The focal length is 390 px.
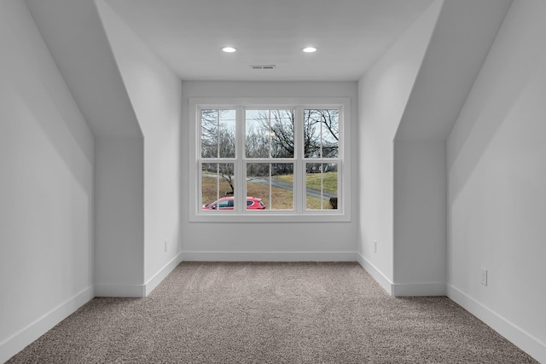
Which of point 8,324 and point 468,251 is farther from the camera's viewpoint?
point 468,251

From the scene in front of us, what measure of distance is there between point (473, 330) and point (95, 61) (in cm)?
347

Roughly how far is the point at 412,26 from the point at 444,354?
2531 mm

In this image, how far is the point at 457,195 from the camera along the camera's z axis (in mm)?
3461

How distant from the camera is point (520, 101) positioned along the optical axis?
2.54 metres

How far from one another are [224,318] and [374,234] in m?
2.07

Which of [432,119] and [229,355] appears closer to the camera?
[229,355]

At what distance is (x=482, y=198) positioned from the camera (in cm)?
305

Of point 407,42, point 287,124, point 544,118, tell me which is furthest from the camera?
point 287,124

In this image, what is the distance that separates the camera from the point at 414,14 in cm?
306

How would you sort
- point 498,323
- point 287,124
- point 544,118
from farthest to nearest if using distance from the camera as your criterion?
point 287,124, point 498,323, point 544,118

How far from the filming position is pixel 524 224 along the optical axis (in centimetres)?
253

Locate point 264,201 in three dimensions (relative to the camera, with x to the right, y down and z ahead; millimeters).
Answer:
(-111, 269, 5352)

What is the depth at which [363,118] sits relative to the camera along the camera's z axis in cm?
490

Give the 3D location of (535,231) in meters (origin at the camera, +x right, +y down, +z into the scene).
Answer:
(1.63, 0.31, 2.42)

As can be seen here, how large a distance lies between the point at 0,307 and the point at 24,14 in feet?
6.12

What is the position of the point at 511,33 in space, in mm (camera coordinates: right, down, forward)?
(1613, -1004, 2637)

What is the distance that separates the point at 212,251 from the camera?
5.18 metres

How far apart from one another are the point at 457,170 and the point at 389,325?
4.90 feet

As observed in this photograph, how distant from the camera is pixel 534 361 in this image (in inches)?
93.6

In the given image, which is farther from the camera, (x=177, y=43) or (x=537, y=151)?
(x=177, y=43)

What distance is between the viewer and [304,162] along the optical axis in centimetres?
532

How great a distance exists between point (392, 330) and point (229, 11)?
270 cm
